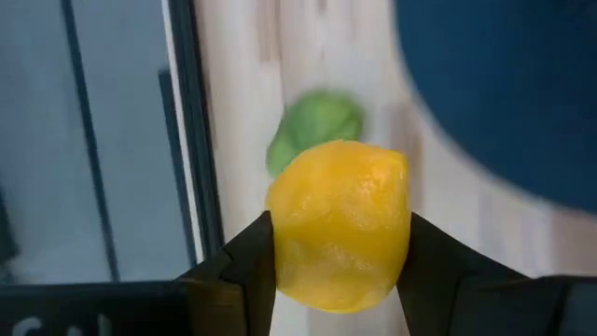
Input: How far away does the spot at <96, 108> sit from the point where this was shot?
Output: 159.2 cm.
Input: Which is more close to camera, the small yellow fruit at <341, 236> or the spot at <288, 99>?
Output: The small yellow fruit at <341, 236>.
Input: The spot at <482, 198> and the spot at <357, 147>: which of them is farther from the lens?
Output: The spot at <482, 198>.
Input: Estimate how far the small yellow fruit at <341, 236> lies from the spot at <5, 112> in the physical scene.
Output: 258.9 cm.
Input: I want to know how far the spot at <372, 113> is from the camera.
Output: 28.7 cm.
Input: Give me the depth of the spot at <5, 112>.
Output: 185.8 cm.
